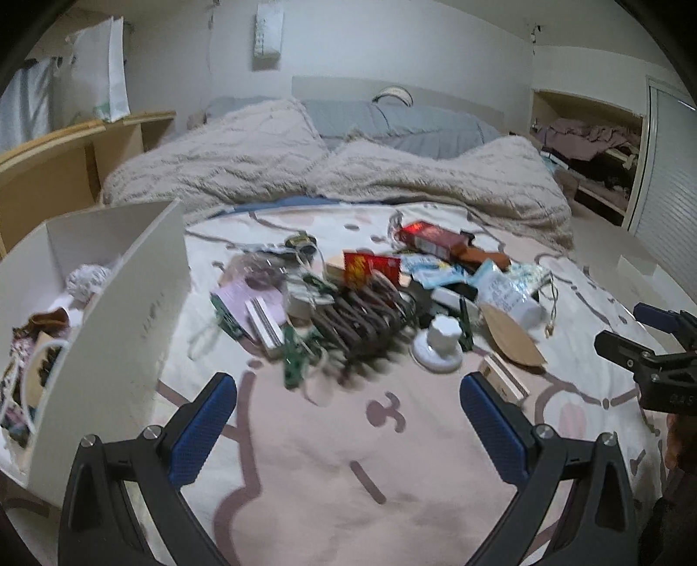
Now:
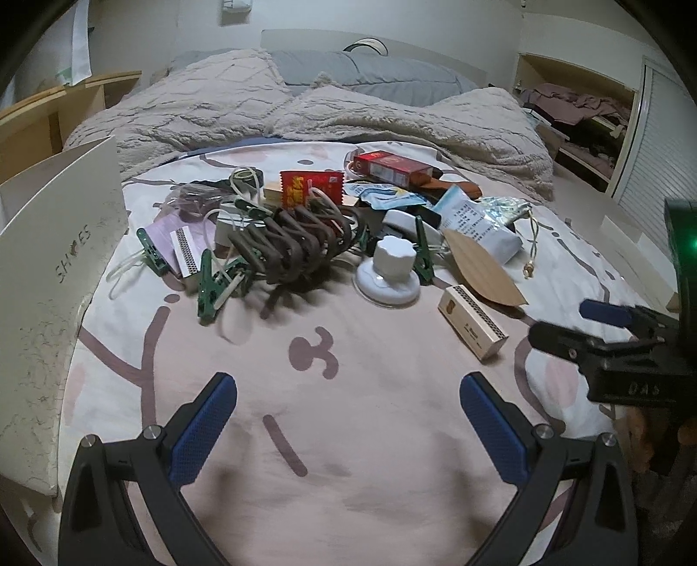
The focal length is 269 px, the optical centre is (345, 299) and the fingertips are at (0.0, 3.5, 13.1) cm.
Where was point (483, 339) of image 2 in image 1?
[511, 397]
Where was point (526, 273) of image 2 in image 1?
[547, 332]
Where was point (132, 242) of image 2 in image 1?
[200, 304]
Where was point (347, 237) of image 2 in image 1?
[407, 317]
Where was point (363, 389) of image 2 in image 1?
[424, 438]
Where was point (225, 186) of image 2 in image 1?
[289, 258]
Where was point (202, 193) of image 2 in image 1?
[270, 264]
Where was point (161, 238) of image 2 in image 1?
[234, 305]
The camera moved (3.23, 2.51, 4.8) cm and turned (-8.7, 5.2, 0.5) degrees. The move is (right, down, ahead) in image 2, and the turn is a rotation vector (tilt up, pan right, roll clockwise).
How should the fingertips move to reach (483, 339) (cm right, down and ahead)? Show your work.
Same point in image 1: (511, 397)
Lens distortion: too large to triangulate
Estimated depth ≈ 15.4 cm
Right of the camera ≈ 8.8 cm
Down from the camera ≈ 2.6 cm
From the fingertips = (right, down, depth) - fingertips = (8.8, 2.6, 15.4) - (0.0, 3.5, 13.1) = (8.8, -0.9, 2.3) cm
Between the fingers? no
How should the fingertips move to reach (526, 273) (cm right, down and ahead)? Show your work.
Same point in image 1: (547, 332)
Lens distortion: too large to triangulate
Estimated depth ≈ 23.4 cm
Right of the camera ≈ 18.9 cm
Down from the camera ≈ -2.7 cm
From the fingertips = (right, down, depth) - fingertips = (18.9, -2.7, 23.4) - (0.0, 3.5, 13.1) = (18.9, -6.2, 10.3) cm
Between the fingers? no
